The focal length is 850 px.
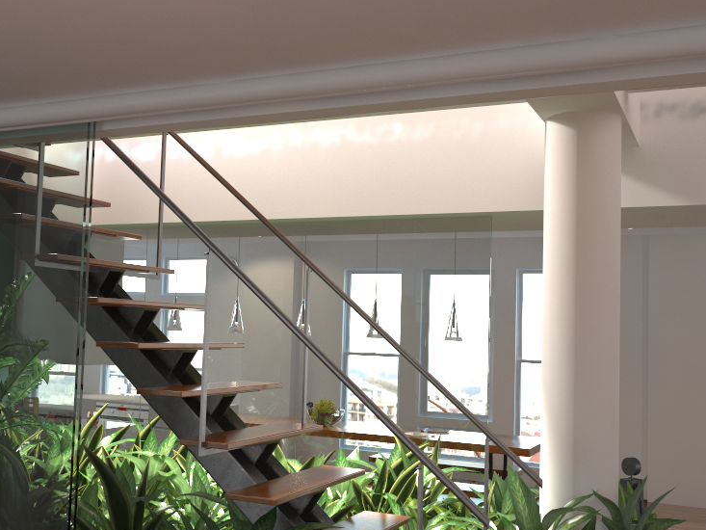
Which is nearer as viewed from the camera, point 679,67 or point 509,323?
point 679,67

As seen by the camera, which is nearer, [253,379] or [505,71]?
[505,71]

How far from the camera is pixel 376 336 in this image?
5109 mm

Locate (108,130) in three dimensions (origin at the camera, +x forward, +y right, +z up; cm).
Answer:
(301, -87, 48)

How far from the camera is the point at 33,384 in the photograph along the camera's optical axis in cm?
295

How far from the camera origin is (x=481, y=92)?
246 centimetres

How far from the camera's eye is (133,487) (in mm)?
3794

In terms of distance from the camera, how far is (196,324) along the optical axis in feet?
18.4

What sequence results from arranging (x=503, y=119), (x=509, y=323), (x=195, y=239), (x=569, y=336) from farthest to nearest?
1. (x=509, y=323)
2. (x=195, y=239)
3. (x=503, y=119)
4. (x=569, y=336)

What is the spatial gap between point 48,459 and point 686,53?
2.34 m

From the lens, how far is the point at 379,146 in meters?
5.04

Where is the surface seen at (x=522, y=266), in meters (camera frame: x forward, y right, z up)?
(9.44, 1.84, -0.02)

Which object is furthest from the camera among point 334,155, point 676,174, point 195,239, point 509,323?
point 509,323

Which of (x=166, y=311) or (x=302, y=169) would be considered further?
(x=166, y=311)

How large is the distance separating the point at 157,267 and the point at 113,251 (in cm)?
224

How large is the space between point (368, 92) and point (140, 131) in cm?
95

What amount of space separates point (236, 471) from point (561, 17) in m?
1.98

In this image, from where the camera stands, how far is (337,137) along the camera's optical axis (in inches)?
203

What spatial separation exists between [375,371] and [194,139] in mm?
1934

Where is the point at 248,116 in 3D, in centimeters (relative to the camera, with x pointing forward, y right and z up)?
(277, -34, 48)

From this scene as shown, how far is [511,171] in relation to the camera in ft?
15.5

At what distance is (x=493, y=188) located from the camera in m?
4.75

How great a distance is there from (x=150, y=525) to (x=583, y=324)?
1.99 meters
